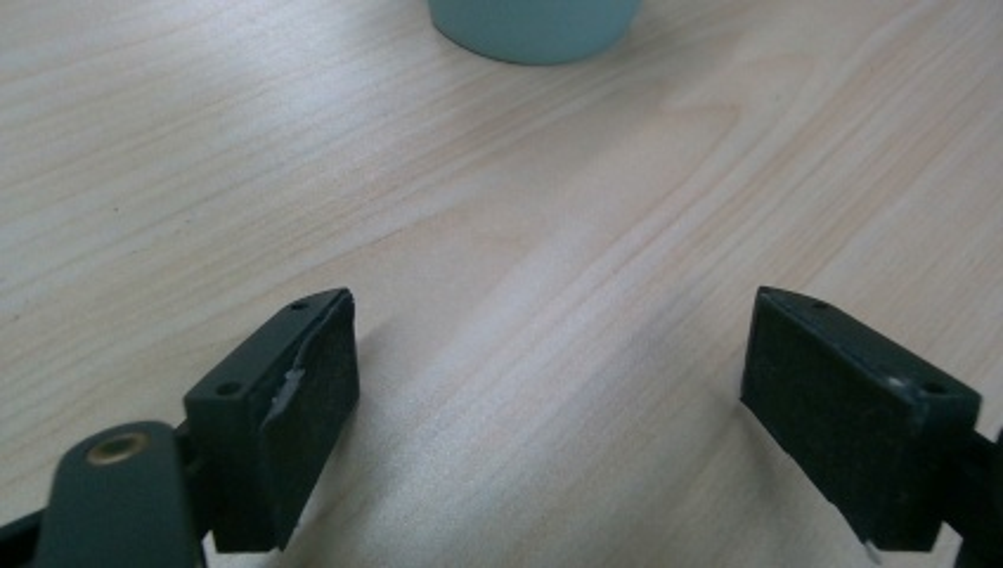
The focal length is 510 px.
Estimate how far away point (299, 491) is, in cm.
6.9
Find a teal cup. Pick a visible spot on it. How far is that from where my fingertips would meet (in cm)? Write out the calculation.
Where the fingertips would meet: pixel (548, 313), depth ≈ 11.2 cm
Teal cup: pixel (531, 31), depth ≈ 14.2 cm
Forward = object depth - fingertip depth = 14.2 - 11.2 = 3.0 cm
Right of the fingertips ≈ -0.2 cm
Down from the fingertips ≈ -7.7 cm
Total distance = √(forward² + right² + down²) = √(3.0² + (-0.2)² + (-7.7)²) = 8.3 cm
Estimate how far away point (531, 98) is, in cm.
14.6
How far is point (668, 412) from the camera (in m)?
0.104
